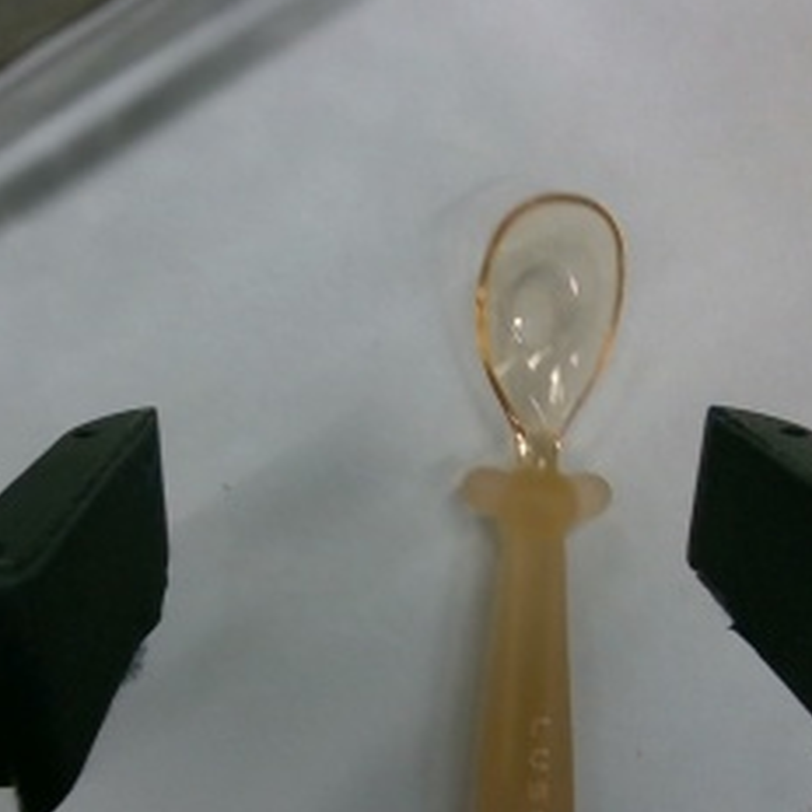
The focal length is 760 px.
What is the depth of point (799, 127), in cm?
15.8
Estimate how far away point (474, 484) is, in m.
0.143
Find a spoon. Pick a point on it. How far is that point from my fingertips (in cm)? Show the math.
Where the fingertips would meet: at (435, 449), depth ≈ 11.4 cm
Spoon: at (547, 299), depth ≈ 15.1 cm
Ahead = object depth − fingertip depth = 15.1 − 11.4 = 3.7 cm
Right of the fingertips ≈ 2.6 cm
Down from the fingertips ≈ -2.7 cm
Distance = √(ahead² + right² + down²) = √(3.7² + 2.6² + (-2.7)²) = 5.3 cm
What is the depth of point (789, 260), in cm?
15.6
